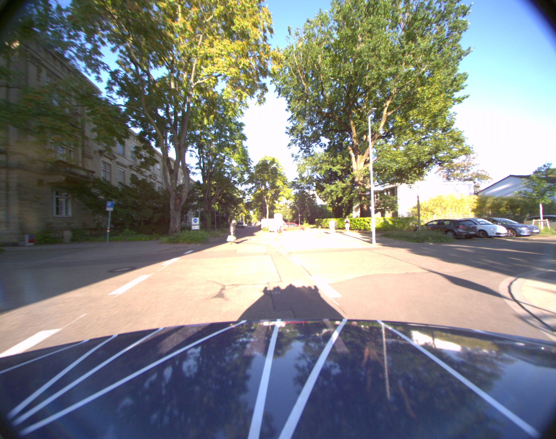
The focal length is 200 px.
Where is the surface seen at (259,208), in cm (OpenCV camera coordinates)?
(-721, -477, 7009)

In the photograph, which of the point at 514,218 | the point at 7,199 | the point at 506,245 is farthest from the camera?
the point at 514,218

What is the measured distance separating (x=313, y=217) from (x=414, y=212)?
32.2 metres

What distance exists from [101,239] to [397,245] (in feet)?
77.6

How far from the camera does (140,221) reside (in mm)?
18104

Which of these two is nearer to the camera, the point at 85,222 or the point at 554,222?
the point at 554,222

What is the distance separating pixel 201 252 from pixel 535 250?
17417mm

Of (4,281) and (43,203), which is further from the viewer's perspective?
(43,203)

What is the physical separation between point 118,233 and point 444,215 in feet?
106

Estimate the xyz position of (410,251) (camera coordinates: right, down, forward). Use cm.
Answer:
(691, 156, 1027)

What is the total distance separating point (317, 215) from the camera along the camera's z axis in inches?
2054

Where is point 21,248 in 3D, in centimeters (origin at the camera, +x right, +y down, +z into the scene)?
(-1910, 196, 1450)

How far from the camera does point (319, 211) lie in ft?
161

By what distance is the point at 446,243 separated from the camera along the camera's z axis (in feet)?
41.6

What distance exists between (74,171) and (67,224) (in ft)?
16.6

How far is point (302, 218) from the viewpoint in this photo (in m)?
59.3

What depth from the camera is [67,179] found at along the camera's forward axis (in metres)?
17.9

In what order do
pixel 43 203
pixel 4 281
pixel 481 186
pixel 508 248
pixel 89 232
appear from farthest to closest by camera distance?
pixel 481 186
pixel 89 232
pixel 43 203
pixel 508 248
pixel 4 281

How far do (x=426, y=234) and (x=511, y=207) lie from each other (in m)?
18.0

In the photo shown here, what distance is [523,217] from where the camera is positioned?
73.3ft

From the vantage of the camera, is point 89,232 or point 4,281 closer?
point 4,281

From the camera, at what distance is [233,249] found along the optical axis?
12.5 meters

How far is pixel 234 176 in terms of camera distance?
2500cm
